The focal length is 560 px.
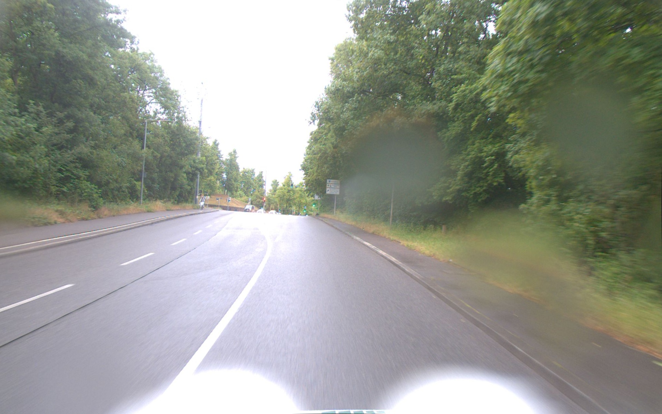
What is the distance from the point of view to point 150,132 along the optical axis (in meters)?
56.7

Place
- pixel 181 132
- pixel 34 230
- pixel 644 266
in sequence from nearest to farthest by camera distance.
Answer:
1. pixel 644 266
2. pixel 34 230
3. pixel 181 132

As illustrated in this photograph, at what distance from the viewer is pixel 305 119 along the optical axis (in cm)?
2981

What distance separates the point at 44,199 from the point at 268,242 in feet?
48.8

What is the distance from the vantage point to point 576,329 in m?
6.60

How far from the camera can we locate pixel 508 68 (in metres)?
9.91

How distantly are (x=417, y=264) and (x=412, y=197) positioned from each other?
47.5 feet

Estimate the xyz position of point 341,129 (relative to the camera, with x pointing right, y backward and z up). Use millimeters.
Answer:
(251, -28027, 3568)

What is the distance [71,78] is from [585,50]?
33918mm

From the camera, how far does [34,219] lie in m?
22.4

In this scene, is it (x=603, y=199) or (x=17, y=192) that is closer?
(x=603, y=199)

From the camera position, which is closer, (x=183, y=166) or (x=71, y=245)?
(x=71, y=245)

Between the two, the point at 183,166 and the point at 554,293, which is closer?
the point at 554,293

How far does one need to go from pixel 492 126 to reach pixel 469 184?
2.68 m

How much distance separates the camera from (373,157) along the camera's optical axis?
93.6 ft

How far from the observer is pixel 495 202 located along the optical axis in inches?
931

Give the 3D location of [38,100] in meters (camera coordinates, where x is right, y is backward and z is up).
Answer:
(-16.22, -30.35, 5.34)

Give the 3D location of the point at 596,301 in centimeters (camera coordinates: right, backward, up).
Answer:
(334, -715, -119)

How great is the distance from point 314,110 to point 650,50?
73.7 feet

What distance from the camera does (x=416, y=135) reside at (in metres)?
25.6

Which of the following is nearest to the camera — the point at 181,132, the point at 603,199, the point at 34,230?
the point at 603,199

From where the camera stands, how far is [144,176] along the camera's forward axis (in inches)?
1977

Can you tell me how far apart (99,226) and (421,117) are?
15184 mm
